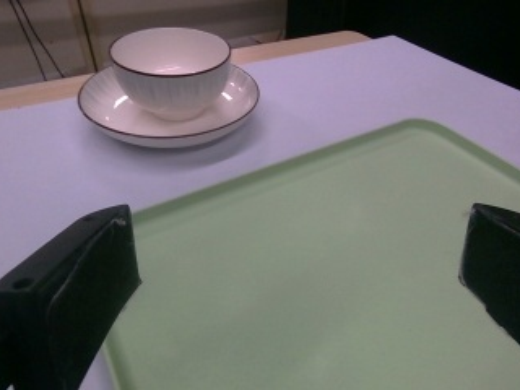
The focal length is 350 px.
In photo terms, if a rope tied to the bowl seen at <171, 60> is pulled leftwards, does the bowl seen at <171, 60> move away from the centre or toward the centre?
Options: toward the centre | away from the centre
away from the centre
Which way must the camera pan, left or right, for the bowl seen at <171, 60> to leave the frame without ever passing the middle?
Options: right | left
right
Compared with the spot now at the image centre, does the plate seen at <124, 121> slip out of the picture later or earlier when the camera turns left?
Options: earlier | later
later
If a hook dragged the plate seen at <124, 121> horizontally until it lined up with the picture's centre, would it move right or left?
Options: right | left
right
